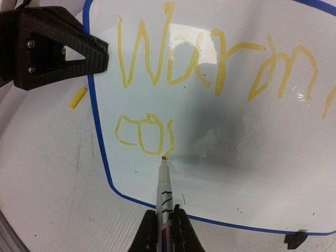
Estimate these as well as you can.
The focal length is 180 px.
> In this picture, how far from the camera is the white marker @ column 163, row 191?
10.4cm.
> From where this photo was taken, how far away is the board @ column 241, row 173?
13.1cm.
> The spot at pixel column 307, row 190 closer than 28cm to the lens? Yes or no?
Yes.
